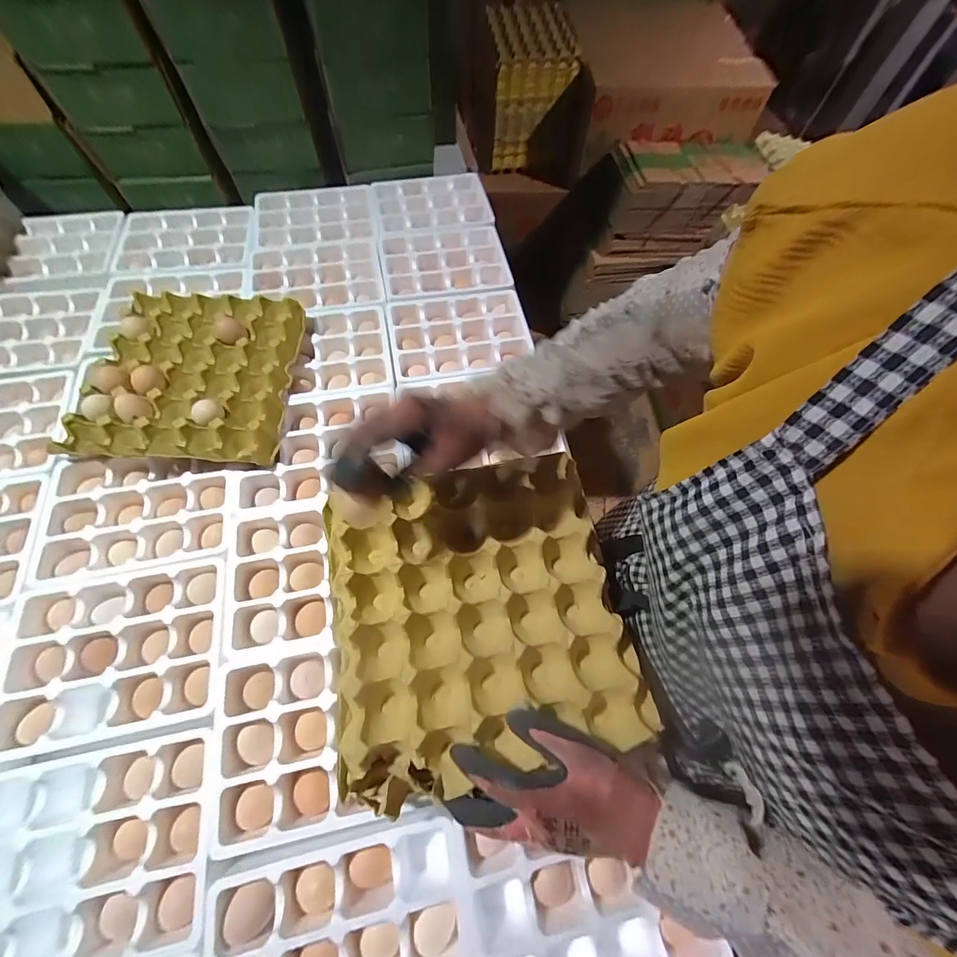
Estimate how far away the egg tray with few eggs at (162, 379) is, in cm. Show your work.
Edges: (49, 450), (301, 306)
True span ≈ 45.6 cm
Span in pixels = sqrt((301 - 49)^2 + (450 - 306)^2) = 290 px
Focal length ≈ 400 px
Distance = focal length * true span / span in pixels = 400 * 45.6 / 290 = 62.9 cm
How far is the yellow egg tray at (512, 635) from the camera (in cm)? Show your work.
Edges: (344, 492), (432, 800)
True span ≈ 32.3 cm
Span in pixels = sqrt((432 - 344)^2 + (800 - 492)^2) = 320 px
Distance = focal length * true span / span in pixels = 400 * 32.3 / 320 = 40.4 cm
